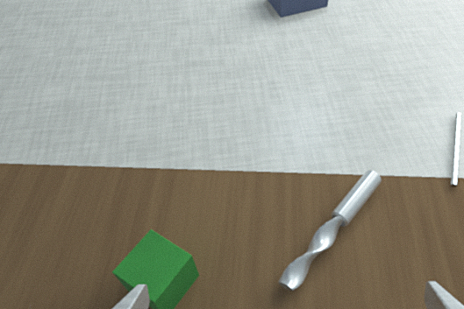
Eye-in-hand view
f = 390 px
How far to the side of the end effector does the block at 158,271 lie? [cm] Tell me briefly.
6.8 cm to the left, approximately.
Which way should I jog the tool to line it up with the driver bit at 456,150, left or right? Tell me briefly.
Right, that's it.
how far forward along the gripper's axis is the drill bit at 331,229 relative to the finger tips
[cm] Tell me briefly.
Still 10.8 cm.
